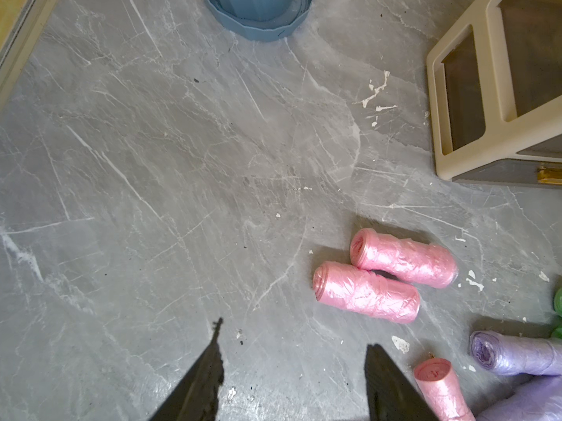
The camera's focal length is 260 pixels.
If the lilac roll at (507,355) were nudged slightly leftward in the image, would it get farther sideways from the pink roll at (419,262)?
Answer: No.
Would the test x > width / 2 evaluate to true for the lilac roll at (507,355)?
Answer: Yes.
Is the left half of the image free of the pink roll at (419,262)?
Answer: Yes.
